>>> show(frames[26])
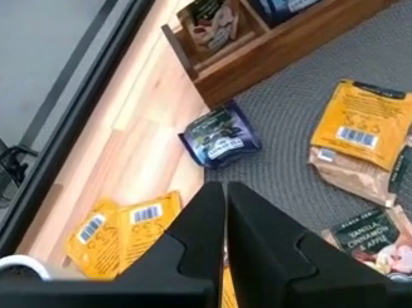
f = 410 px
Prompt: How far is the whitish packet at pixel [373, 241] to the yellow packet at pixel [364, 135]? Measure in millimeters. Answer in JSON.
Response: {"value_mm": 84}

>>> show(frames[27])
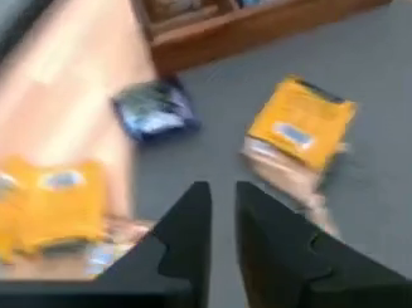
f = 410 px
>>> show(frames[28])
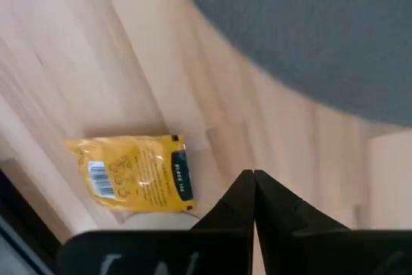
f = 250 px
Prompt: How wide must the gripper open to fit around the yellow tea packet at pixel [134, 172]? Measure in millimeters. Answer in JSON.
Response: {"value_mm": 71}

